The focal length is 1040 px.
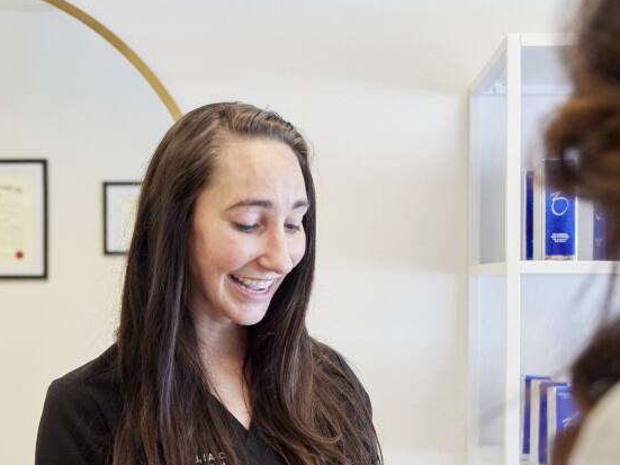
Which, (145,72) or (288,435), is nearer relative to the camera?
(288,435)

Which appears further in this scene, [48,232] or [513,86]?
[48,232]

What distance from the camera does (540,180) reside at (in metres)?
1.48

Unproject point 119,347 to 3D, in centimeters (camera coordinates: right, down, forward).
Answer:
(-29, 18, 158)

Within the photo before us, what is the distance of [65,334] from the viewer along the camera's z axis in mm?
2512

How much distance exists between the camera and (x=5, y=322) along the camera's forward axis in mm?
2500

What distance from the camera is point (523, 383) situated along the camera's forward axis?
91.8 inches

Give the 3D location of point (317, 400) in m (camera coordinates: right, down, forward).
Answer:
(0.01, 0.27, 1.70)

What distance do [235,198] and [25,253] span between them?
3.46 ft

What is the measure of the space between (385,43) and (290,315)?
3.34 ft

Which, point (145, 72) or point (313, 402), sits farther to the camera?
point (145, 72)

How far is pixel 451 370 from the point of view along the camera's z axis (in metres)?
2.51

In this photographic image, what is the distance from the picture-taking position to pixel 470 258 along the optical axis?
2.50 metres

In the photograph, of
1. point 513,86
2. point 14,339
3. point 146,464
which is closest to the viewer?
point 146,464

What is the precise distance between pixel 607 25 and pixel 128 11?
2.02 m

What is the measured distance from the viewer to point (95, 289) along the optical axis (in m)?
2.51

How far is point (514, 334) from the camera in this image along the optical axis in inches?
82.2

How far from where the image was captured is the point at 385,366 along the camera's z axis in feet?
8.24

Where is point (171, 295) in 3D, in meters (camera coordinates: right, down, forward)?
(-0.21, 0.10, 1.60)

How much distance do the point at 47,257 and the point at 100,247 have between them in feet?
0.43

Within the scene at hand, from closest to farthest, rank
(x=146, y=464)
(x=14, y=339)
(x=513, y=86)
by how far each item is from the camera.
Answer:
(x=146, y=464) < (x=513, y=86) < (x=14, y=339)

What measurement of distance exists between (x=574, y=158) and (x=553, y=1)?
1981 mm

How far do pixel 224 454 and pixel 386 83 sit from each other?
1242 mm
